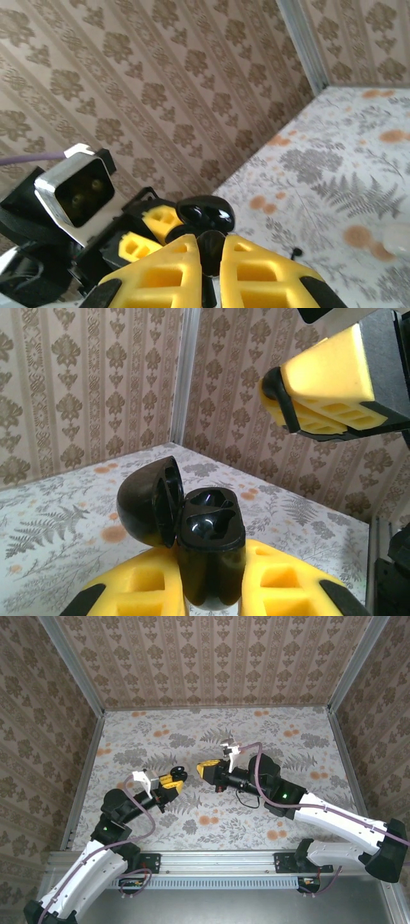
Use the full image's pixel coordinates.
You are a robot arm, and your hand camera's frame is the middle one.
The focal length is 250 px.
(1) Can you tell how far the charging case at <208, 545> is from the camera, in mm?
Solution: 65 mm
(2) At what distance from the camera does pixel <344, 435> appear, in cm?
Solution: 15.6 cm
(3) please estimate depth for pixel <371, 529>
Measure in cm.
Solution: 64.3 cm
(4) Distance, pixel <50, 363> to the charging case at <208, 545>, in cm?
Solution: 66.3 cm
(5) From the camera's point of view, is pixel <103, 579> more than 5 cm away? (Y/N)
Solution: Y
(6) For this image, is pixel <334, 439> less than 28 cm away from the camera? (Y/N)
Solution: Y
